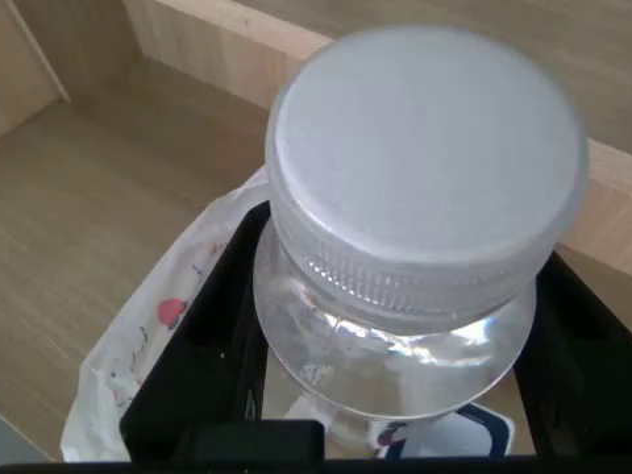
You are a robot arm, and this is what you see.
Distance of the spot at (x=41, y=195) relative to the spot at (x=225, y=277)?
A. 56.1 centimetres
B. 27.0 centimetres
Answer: A
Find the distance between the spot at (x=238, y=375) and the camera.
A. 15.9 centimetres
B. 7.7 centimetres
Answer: B
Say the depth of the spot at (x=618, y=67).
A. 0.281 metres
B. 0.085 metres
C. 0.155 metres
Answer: A
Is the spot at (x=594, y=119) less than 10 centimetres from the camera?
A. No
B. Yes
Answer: A
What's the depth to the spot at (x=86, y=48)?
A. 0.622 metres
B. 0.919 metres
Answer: A
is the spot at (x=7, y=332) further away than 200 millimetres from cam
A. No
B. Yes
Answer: B
